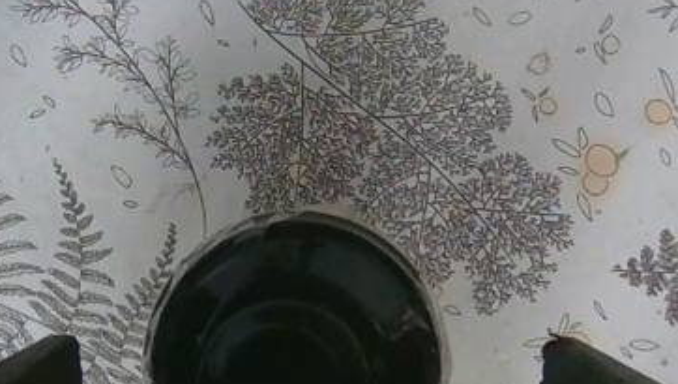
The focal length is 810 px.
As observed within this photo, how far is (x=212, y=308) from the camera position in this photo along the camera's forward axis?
136mm

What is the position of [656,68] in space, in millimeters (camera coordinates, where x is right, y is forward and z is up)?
(101, 266, 39)

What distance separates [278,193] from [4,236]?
89 mm

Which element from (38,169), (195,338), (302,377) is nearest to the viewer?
(302,377)

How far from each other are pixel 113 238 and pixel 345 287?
138 mm

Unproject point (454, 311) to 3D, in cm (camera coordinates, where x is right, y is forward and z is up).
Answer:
(3.6, 25.7, -3.8)

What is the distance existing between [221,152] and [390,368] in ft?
0.45

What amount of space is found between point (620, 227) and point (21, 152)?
19.3 cm

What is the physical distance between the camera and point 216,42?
0.863 feet

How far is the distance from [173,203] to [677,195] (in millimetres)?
160

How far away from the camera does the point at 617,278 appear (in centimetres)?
25.9

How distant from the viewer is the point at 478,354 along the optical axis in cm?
25.6

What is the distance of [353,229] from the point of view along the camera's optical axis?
6.00 inches

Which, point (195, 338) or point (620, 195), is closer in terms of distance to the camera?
point (195, 338)

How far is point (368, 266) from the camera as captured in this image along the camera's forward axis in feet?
0.47

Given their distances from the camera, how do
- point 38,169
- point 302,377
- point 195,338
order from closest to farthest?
point 302,377
point 195,338
point 38,169

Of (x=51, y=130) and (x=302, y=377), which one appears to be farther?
(x=51, y=130)

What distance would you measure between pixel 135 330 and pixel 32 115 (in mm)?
76

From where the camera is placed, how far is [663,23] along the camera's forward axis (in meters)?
0.27

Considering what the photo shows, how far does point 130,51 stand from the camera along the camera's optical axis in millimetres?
262

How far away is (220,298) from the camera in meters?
0.14

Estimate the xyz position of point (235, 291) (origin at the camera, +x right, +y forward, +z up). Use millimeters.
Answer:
(-18, 136, -17)

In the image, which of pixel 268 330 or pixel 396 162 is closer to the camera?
pixel 268 330
